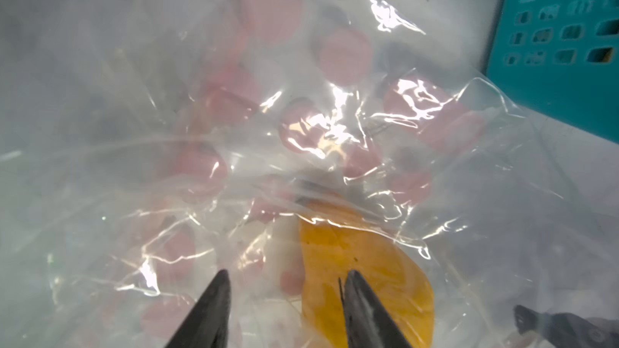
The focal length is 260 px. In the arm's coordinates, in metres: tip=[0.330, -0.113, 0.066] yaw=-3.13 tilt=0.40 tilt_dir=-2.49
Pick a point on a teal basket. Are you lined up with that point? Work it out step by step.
Teal basket: at (576, 62)
Spot straight below the gripper: (263, 215)
Gap right in the image ≈ 0.140 m
Gap up in the image ≈ 0.075 m
Image right, in the arm's axes = (cos(yaw), sin(yaw)) = (cos(-3.13), sin(-3.13)) = (-1.000, -0.012)
Image up, in the arm's axes = (-sin(yaw), cos(yaw)) = (0.012, -1.000)
Move = gap right × image right + gap up × image up = 0.140 × (-1.000, -0.012) + 0.075 × (0.012, -1.000) = (-0.139, -0.077) m
New position = tip + move = (0.330, -0.113) + (-0.139, -0.077) = (0.191, -0.190) m
Distance to move = √((-0.139)² + (-0.077)²) = 0.159 m
Lined up (within 0.02 m)? 0.159 ≥ 0.02, so no
